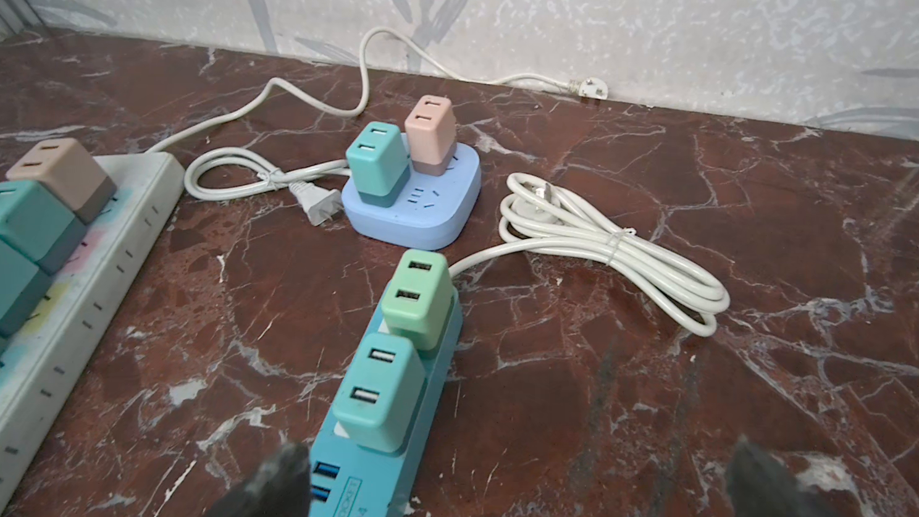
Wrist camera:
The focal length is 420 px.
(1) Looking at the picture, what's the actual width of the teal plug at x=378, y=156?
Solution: 4.4 cm, roughly.
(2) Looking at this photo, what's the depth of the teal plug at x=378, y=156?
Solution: About 29.2 cm.
